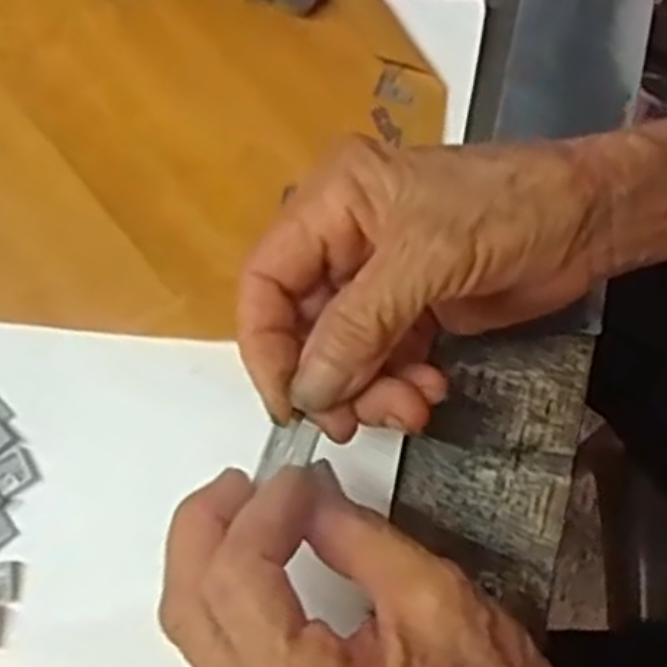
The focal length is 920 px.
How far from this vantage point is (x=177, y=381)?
33.5 centimetres

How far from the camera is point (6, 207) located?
14.32 inches

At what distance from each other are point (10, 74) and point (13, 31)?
0.064ft

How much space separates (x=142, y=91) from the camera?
0.37 metres

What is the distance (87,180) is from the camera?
363 mm

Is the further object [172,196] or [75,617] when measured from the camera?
[172,196]

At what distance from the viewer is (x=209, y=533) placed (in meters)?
0.24

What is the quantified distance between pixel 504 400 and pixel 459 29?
0.480 ft

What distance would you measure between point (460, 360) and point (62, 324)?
0.475ft

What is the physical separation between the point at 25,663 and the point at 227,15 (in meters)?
0.25

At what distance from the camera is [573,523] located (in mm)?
953

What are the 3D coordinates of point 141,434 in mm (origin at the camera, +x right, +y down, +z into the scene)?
(-66, 36, 333)

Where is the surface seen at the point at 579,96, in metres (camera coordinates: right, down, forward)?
(0.097, -0.092, 0.351)

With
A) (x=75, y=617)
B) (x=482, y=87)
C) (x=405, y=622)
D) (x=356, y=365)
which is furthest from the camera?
(x=482, y=87)

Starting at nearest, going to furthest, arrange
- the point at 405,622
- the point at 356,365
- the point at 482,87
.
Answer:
the point at 405,622
the point at 356,365
the point at 482,87

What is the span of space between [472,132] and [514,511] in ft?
0.47

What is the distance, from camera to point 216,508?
24.5 centimetres

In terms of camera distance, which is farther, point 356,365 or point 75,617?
point 75,617

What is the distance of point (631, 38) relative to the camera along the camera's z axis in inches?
13.96

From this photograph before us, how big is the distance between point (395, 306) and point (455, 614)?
8.1 centimetres

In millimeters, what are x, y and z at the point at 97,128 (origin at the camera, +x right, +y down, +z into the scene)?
(-88, -78, 369)

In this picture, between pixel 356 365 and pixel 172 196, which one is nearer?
pixel 356 365

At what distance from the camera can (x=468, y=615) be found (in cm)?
22.7
